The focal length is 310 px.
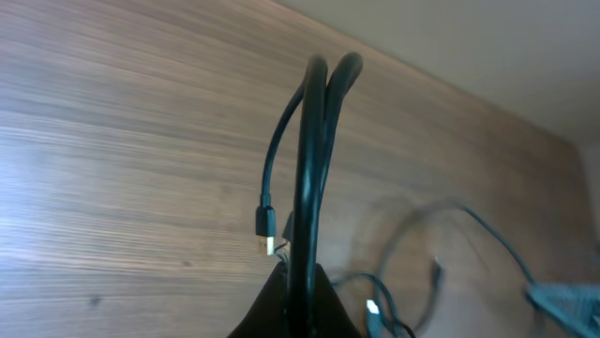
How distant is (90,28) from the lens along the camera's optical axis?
31.6 centimetres

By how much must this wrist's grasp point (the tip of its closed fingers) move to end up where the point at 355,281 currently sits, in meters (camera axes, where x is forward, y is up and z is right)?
(0.302, -0.112, 0.073)

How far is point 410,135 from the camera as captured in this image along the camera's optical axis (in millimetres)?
511

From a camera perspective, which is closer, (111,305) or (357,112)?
(111,305)

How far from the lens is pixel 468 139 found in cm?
58.7

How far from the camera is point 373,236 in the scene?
1.405ft

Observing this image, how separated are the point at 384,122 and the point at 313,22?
0.191 meters

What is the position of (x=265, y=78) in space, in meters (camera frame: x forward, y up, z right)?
(0.403, 0.121, -0.046)

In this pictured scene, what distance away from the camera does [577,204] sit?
73.9 centimetres

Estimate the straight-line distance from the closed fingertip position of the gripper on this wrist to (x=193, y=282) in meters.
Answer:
0.252

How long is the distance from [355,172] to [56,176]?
1.127ft

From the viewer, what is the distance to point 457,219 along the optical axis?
1.702ft

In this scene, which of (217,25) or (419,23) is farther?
(419,23)

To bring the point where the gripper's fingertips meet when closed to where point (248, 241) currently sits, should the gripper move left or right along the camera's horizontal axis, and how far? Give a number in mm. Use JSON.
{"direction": "left", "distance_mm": 58}

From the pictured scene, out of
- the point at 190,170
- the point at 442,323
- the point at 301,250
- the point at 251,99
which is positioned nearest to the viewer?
the point at 301,250

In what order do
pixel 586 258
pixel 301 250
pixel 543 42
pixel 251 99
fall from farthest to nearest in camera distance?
pixel 586 258
pixel 543 42
pixel 251 99
pixel 301 250

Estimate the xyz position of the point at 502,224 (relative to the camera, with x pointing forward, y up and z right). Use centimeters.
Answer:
(57.9, -10.5, 38.9)

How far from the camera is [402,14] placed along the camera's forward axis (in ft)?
1.484

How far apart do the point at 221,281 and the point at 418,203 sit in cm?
32.3

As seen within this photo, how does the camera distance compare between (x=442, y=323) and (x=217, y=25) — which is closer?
(x=217, y=25)

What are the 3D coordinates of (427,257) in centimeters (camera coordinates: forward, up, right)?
(46.7, -13.5, 19.5)

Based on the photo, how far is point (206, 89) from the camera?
361mm

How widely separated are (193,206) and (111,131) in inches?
4.34

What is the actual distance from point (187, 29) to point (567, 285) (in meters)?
0.858

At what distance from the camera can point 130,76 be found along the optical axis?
0.324 m

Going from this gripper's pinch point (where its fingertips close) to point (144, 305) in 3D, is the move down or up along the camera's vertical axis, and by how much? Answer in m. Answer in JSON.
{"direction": "down", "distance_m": 0.094}

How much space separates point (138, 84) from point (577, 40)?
64.3 cm
